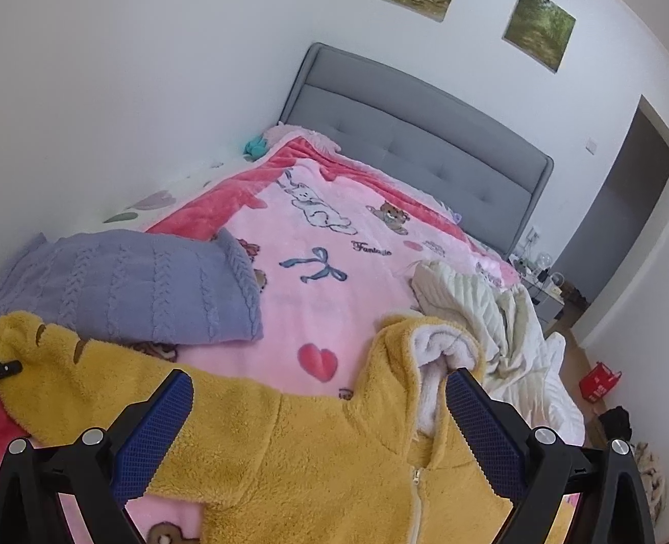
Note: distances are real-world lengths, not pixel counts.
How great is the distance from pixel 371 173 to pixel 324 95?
61.7 centimetres

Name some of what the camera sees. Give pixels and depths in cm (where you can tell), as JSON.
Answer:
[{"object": "folded lavender knit sweater", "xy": [132, 290], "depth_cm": 41.4}, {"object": "red box", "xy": [599, 381]}, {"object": "pink blanket", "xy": [321, 218], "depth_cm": 100.6}, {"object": "yellow fleece hooded jacket", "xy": [321, 473], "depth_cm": 34.7}, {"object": "cream garment", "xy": [490, 295], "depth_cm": 74.7}, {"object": "grey headboard", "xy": [423, 131], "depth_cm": 156.5}]

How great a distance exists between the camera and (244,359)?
48.2cm

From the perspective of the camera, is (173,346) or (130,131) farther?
(130,131)

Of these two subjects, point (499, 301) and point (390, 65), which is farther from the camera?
point (390, 65)

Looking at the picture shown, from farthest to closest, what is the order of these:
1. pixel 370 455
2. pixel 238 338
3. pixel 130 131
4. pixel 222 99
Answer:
pixel 222 99, pixel 130 131, pixel 238 338, pixel 370 455

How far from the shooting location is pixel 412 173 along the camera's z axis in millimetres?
1629

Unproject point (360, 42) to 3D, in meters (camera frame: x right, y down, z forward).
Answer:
(0.172, -1.358, 1.479)

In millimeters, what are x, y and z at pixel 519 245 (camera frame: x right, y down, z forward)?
(1257, -189, 1854)

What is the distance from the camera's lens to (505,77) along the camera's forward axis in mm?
1400

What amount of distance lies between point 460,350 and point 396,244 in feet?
1.961

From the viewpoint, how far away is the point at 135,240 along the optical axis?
49.9cm

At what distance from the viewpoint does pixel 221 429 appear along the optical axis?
0.336m

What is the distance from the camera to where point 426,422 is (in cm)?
49.3

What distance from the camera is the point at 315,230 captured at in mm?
933

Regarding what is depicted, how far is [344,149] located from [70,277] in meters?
1.509

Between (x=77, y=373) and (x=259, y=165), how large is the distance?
1072 mm

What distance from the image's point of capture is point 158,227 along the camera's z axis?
2.113ft
